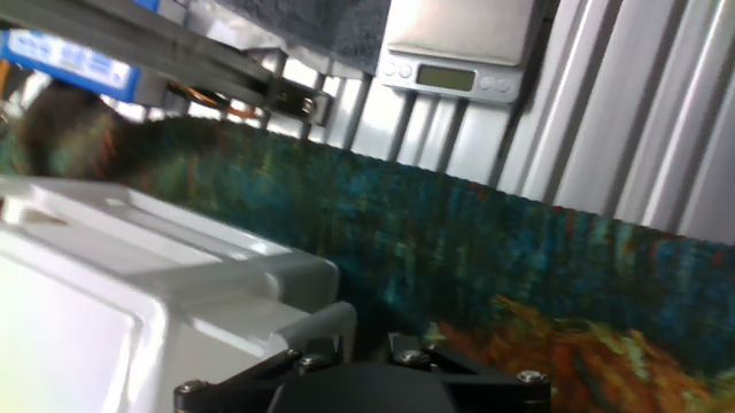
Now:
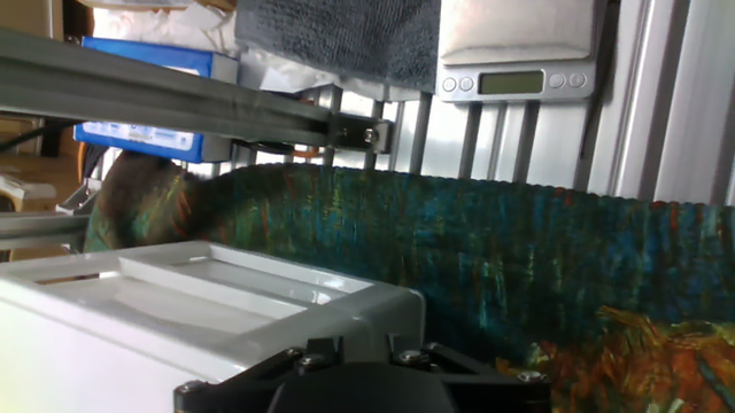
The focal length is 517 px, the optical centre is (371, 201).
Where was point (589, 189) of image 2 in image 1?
[499, 187]
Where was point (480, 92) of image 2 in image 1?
[417, 81]
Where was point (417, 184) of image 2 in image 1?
[347, 160]
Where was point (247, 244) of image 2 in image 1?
[169, 195]
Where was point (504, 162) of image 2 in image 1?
[429, 152]
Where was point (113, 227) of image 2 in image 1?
[28, 158]
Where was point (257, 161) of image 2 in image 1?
[191, 112]
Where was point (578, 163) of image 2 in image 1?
[494, 163]
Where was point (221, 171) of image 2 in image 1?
[151, 116]
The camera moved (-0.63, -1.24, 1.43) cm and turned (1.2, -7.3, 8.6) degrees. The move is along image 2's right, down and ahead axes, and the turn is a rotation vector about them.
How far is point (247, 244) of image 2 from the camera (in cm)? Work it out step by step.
Same point in image 1: (169, 195)
Lens distortion: small
With the camera's turn undone = (169, 195) rotated by (-1.2, 7.3, -8.6) degrees = (243, 230)
Shift in y = 230 - 244 = -14 px
Pixels from centre = 230 - 201 = 29 px
Depth = (focal length * move down - pixels from centre * move ahead) / shift = (517 * (-1.24) - 29 * 1.43) / (-14) = (-641.08 - 41.47) / (-14) = -682.55 / (-14) = 48.8 cm
